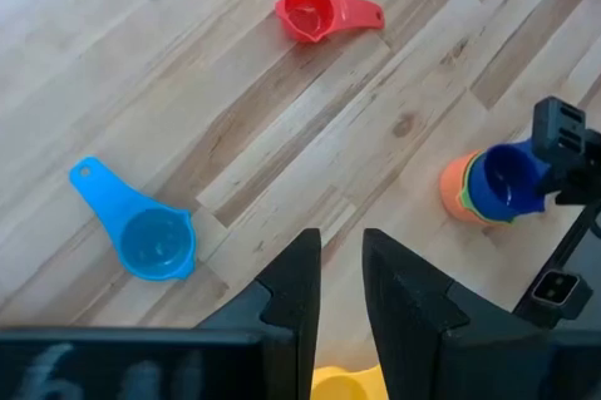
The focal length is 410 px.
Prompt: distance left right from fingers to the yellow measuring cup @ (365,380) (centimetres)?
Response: Should be 4.4 centimetres right.

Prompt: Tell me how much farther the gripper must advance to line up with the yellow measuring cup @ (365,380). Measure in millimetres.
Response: The yellow measuring cup @ (365,380): 206 millimetres.

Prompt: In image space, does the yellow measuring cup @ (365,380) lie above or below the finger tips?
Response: The yellow measuring cup @ (365,380) appears below the finger tips in the image.

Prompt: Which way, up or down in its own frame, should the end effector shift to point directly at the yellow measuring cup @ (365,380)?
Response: It's down in the gripper's frame.

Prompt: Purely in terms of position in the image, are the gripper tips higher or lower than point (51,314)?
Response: The gripper tips are higher in the image.

